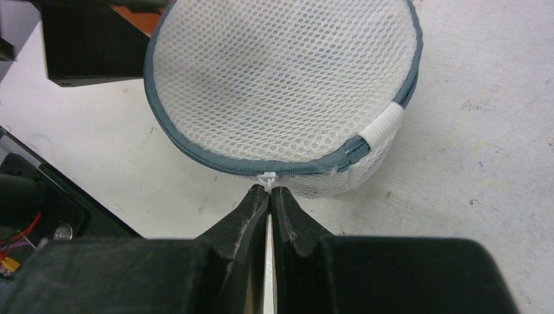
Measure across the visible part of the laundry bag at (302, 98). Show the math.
Real size ≈ 14.3 cm
Edges: (147, 98), (409, 98)
Apparent size = 409 - 147 = 262 px
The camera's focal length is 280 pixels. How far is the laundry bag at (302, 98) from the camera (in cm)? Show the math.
Distance = focal length × real size / apparent size = 280 × 14.3 / 262 = 15.3 cm
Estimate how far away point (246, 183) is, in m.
0.29
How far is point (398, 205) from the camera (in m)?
0.24
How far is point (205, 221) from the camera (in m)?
0.29
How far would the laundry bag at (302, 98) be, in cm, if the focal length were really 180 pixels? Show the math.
Distance = focal length × real size / apparent size = 180 × 14.3 / 262 = 9.8 cm
